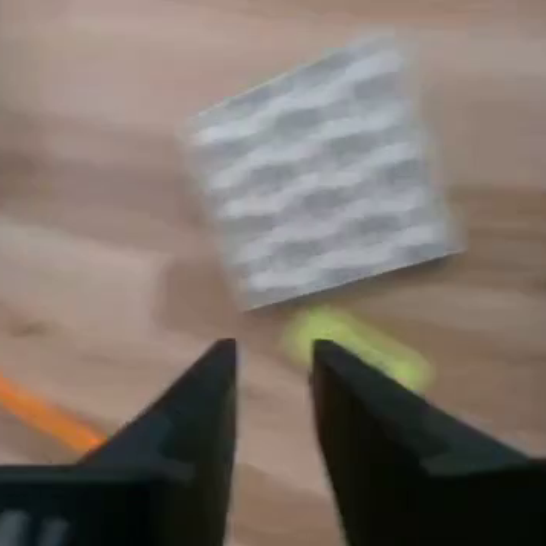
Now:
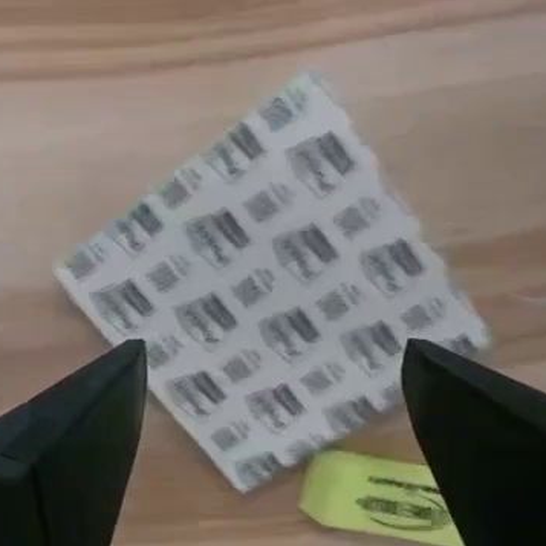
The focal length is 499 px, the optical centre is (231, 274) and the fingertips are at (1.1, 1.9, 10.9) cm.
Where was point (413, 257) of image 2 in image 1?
[417, 175]
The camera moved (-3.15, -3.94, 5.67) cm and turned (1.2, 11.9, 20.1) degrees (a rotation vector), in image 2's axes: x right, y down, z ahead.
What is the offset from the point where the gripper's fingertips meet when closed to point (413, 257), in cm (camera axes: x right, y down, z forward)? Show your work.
Same point in image 1: (417, 175)
Lens distortion: small
With the camera's turn undone = (417, 175) rotated by (-1.2, -11.9, -20.1) degrees = (267, 152)
Shift in x = 267 − 413 = -146 px
Pixels from centre = 267 − 231 = 36 px
Depth = (focal length × move right − pixels from centre × move ahead) ÷ shift = (499 × (-3.15) − 36 × 5.67) ÷ (-146) = (-1571.85 − 204.12) ÷ (-146) = -1775.97 ÷ (-146) = 12.2 cm
Right of the camera = (x − centre x) × depth ÷ focal length = (413 − 231) × 12.2 ÷ 499 = 4.4 cm
Down from the camera = (y − centre y) × depth ÷ focal length = (257 − 274) × 12.2 ÷ 499 = -0.4 cm
From the fingertips = (right, down, depth) − fingertips = (4.4, -0.4, 12.2) − (1.1, 1.9, 10.9) = (3.3, -2.3, 1.3) cm
Between the fingers? no
